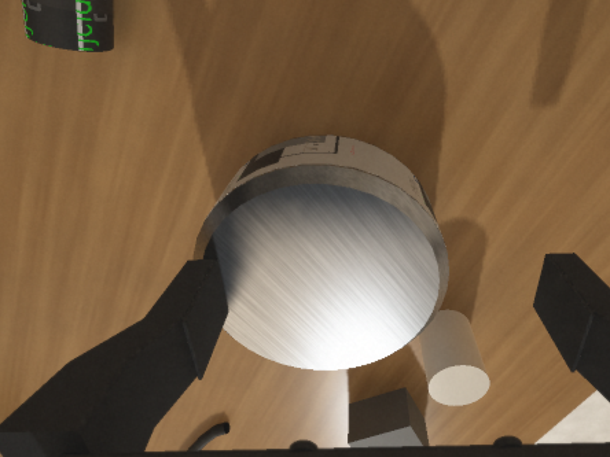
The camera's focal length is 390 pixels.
- Up or down, in the image from the gripper's camera, to point the fingers at the block near (386, 422)?
- Down.
- Should the end effector go left or right so it's aligned with the cap near (452, 360)?
- I'd say right.
- By how much should the gripper move forward to bring its tips level with the cap near (452, 360)?
- Approx. 0.8 cm.
- Which direction, left or right, aligns the end effector with the can near (326, 253)?
- Should be left.
